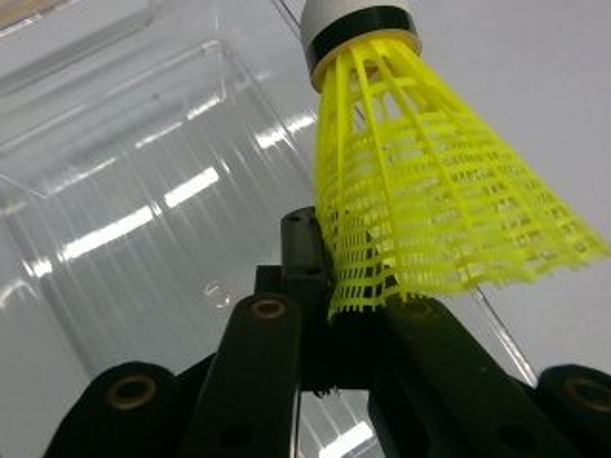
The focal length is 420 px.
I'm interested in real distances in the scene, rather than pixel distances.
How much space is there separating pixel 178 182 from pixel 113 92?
2.44 inches

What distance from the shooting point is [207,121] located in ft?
0.725

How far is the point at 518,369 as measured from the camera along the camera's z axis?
219 millimetres

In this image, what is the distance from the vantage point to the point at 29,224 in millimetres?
201

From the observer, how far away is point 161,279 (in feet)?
0.672

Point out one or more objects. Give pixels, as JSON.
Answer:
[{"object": "clear plastic bin", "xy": [111, 191]}, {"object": "yellow plastic shuttlecock", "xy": [422, 191]}]

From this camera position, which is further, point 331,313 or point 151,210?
point 151,210

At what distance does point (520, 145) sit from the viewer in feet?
0.788

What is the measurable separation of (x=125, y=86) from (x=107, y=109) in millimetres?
16

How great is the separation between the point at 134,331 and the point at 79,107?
12.2 centimetres

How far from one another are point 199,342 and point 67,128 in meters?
0.132

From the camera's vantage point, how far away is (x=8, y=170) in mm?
204

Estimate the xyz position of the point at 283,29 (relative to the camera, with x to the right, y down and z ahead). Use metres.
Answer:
(-0.013, -0.114, 0.235)

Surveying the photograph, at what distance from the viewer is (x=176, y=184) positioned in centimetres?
21.4

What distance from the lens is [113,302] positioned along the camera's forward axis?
20.0cm

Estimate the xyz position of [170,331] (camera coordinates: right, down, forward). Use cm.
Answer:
(-6.7, 5.1, 20.1)

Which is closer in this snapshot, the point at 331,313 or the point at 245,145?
the point at 331,313

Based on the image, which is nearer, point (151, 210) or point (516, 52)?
point (151, 210)
